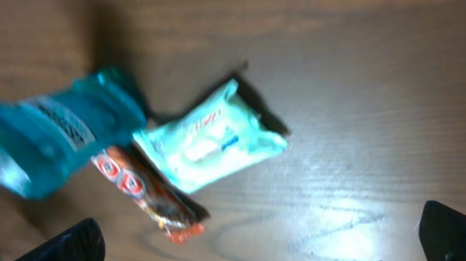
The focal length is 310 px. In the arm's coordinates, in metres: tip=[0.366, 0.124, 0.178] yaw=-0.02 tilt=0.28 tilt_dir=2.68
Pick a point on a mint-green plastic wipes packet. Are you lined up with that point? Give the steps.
Mint-green plastic wipes packet: at (207, 145)
Spot straight below the gripper: (307, 98)
Error right in the image: about -0.082 m
Error up in the image: about -0.041 m
Image right, in the arm's axes = (cos(yaw), sin(yaw)) = (cos(-0.02), sin(-0.02)) = (1.000, -0.020)
Image up, in the arm's axes = (-sin(yaw), cos(yaw)) = (0.020, 1.000)
Move = error right * image right + error up * image up = -0.082 * (1.000, -0.020) + (-0.041) * (0.020, 1.000) = (-0.083, -0.039) m
Target = tip + move = (0.366, 0.124) + (-0.083, -0.039) = (0.283, 0.085) m
Distance to move = sqrt((-0.083)^2 + (-0.039)^2) = 0.092 m
Lined up (within 0.02 m)? 0.092 >= 0.02, so no
